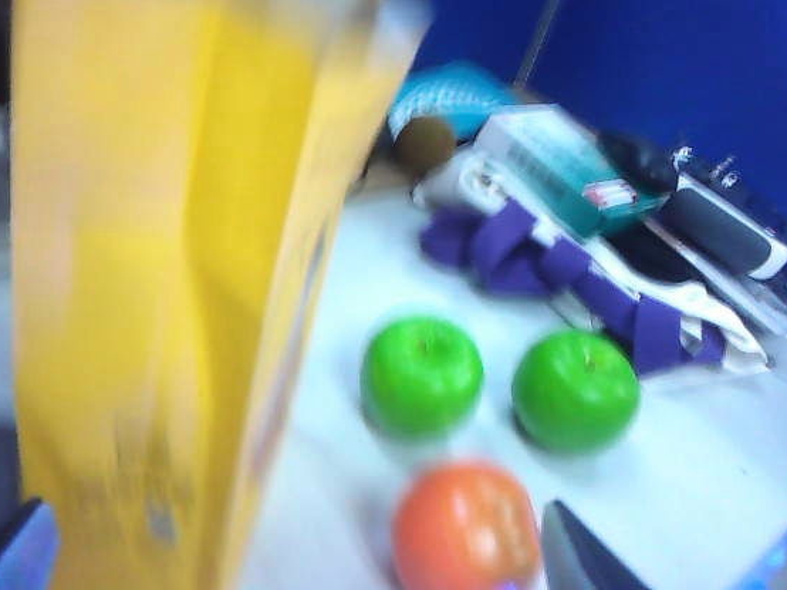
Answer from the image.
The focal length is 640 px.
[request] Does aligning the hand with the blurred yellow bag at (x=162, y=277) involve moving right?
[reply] No
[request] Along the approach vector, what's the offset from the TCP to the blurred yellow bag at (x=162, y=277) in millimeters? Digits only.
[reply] 106
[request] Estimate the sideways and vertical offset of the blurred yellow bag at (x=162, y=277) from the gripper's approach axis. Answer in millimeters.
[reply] left: 52 / down: 25
